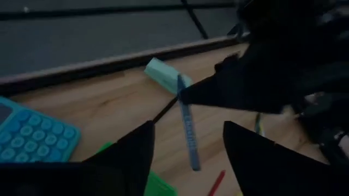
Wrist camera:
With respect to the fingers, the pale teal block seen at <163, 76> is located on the left.
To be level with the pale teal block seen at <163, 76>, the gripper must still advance 31.5 cm.
